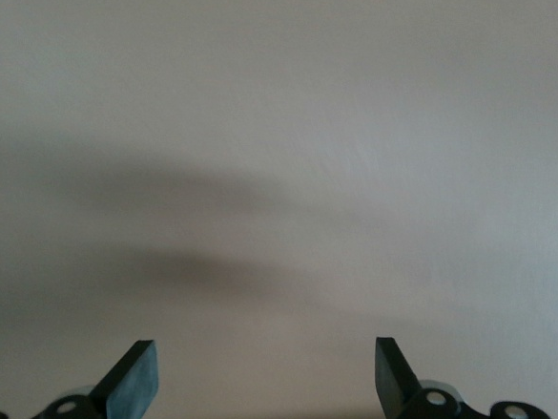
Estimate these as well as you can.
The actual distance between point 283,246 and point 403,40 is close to 187 mm.
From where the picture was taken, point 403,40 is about 283 mm away.
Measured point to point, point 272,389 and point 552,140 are 320 mm apart.
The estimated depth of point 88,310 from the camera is 285 mm.
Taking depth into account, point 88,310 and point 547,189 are 393 mm apart.
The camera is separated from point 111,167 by 273 mm.
